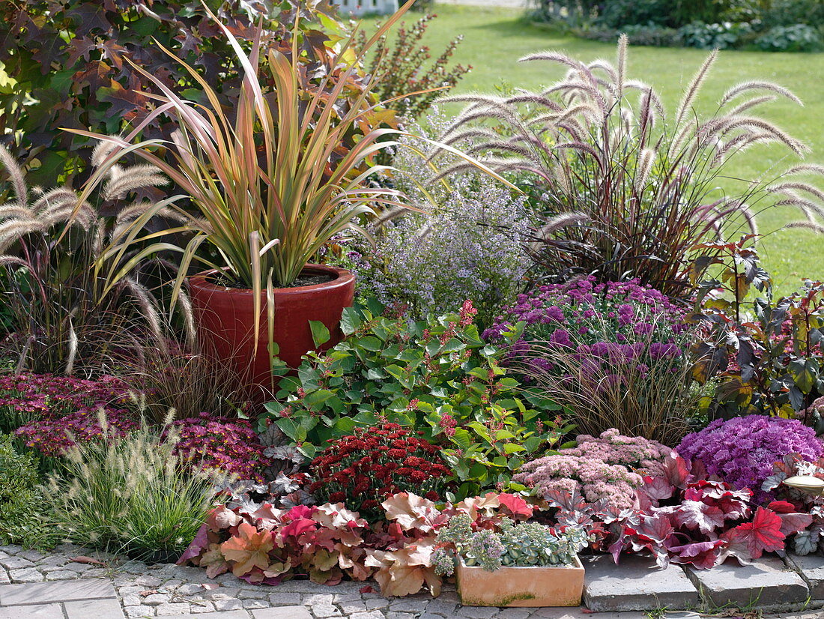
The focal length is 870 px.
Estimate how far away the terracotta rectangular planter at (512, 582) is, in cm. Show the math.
Edges: (456, 586), (584, 581)
True size ≈ 38.2 cm
Apparent size = √((584 − 456)² + (586 − 581)²) = 128 px
Distance from the camera = focal length × true size ÷ apparent size = 870 × 38.2 ÷ 128 = 259.6 cm
